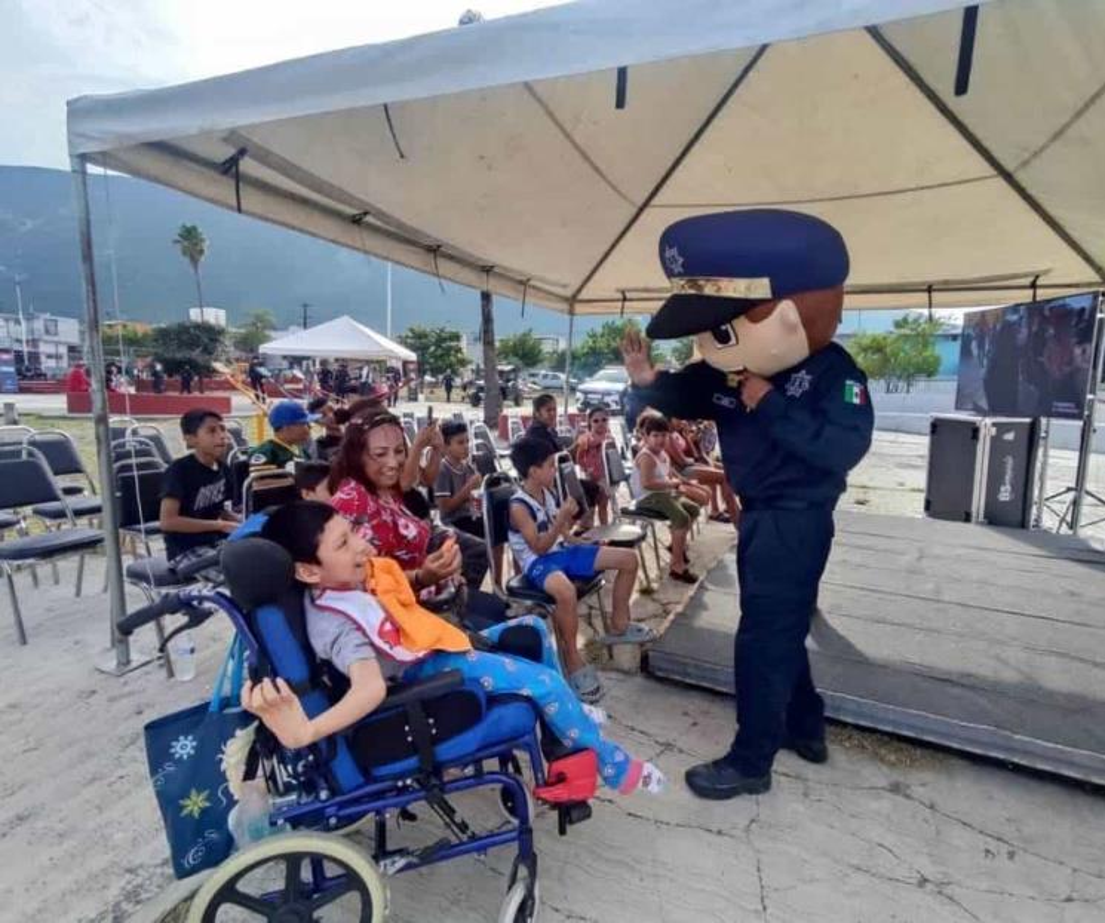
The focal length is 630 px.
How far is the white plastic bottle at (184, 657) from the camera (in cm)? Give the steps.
Edge pixels: (181, 633), (185, 681)
Physical span ≈ 24.1 cm
Apparent span = √((185 − 181)² + (681 − 633)²) = 48 px
Distance from the camera = focal length × physical span ÷ apparent span = 630 × 24.1 ÷ 48 = 316.3 cm
